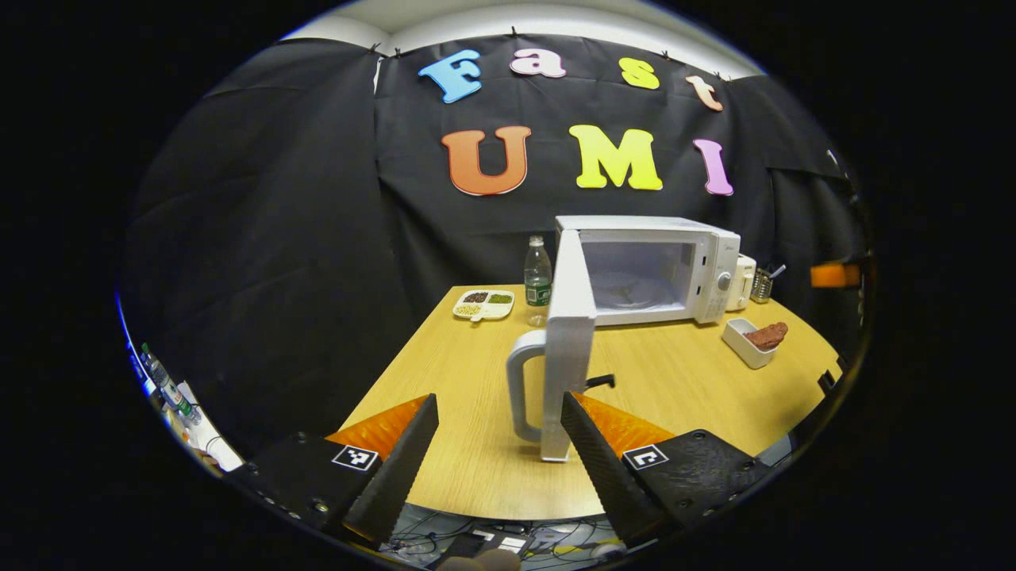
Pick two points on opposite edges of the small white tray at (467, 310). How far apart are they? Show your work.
Actual span ≈ 15.0 cm
Edges: (454, 305), (513, 305)
Apparent span = 513 − 454 = 59 px
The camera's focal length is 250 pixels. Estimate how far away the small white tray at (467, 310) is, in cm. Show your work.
Depth = focal length × actual span / apparent span = 250 × 15.0 / 59 = 63.6 cm
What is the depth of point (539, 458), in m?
0.236
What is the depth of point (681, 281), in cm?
47.8
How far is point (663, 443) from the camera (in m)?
0.068
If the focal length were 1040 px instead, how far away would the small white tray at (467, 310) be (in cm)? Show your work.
Depth = focal length × actual span / apparent span = 1040 × 15.0 / 59 = 264.4 cm
